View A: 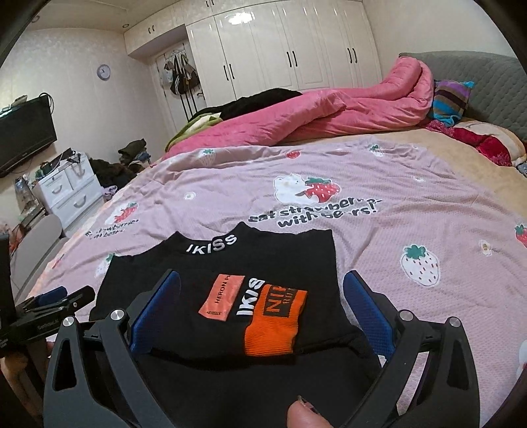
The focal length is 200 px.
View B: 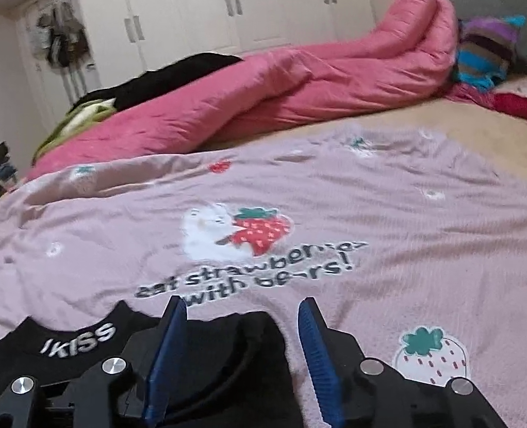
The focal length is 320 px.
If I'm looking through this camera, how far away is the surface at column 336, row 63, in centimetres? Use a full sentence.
The surface at column 336, row 63 appears at a camera distance of 93.3 cm.
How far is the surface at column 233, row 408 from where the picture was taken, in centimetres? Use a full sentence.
Measured from the camera, the surface at column 233, row 408 is 18.7 cm away.
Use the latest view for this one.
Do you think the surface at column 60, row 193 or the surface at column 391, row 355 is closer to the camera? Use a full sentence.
When the surface at column 60, row 193 and the surface at column 391, row 355 are compared by distance to the camera, the closer is the surface at column 391, row 355.
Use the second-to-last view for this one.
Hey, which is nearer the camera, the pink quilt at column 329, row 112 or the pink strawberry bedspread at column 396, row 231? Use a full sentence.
Of the pink quilt at column 329, row 112 and the pink strawberry bedspread at column 396, row 231, the shallower in depth is the pink strawberry bedspread.
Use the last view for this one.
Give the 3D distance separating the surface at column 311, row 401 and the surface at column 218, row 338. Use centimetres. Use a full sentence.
The Euclidean distance from the surface at column 311, row 401 to the surface at column 218, row 338 measures 9.3 cm.
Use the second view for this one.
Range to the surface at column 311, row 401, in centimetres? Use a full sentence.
The surface at column 311, row 401 appears at a camera distance of 19.6 cm.
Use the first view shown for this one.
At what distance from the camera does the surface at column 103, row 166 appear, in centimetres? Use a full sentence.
The surface at column 103, row 166 appears at a camera distance of 142.7 cm.
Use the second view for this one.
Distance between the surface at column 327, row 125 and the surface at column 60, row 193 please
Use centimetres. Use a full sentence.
The direct distance between the surface at column 327, row 125 and the surface at column 60, row 193 works out to 67.6 cm.
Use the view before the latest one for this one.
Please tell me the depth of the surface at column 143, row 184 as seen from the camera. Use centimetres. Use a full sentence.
In camera coordinates, the surface at column 143, row 184 has a depth of 68.5 cm.
